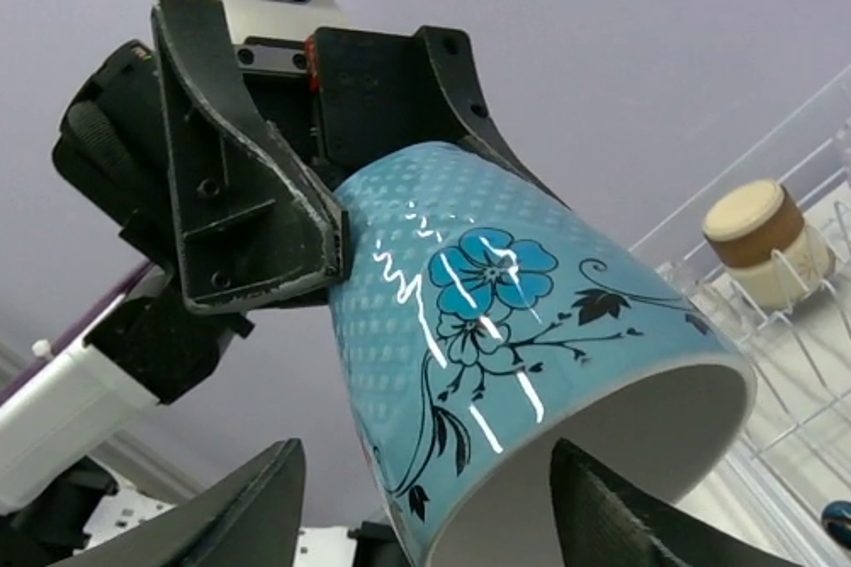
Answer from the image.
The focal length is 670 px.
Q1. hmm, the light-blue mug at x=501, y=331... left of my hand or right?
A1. That's right.

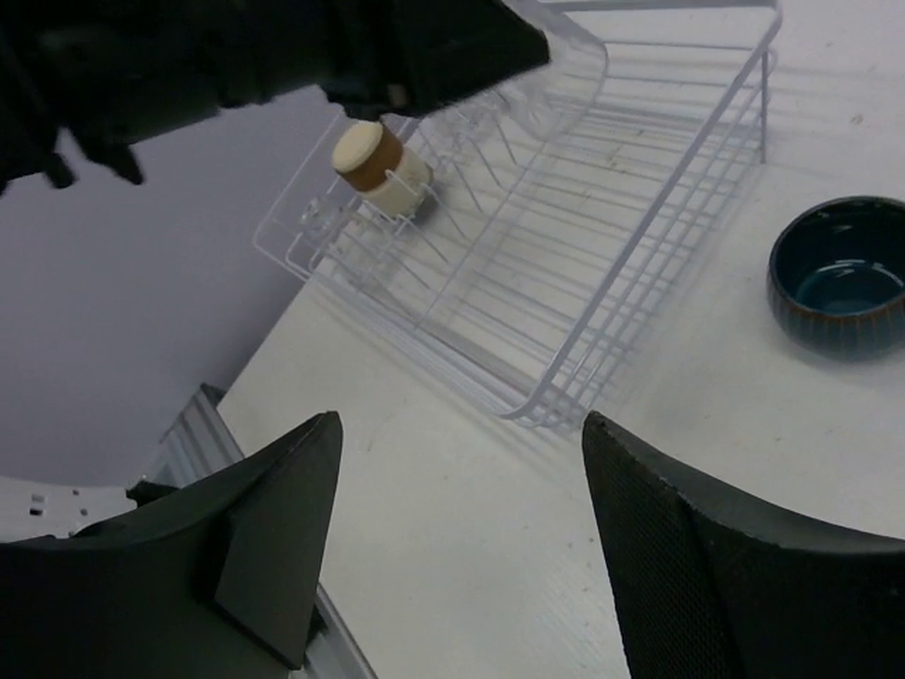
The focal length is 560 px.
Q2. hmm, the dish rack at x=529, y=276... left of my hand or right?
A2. That's right.

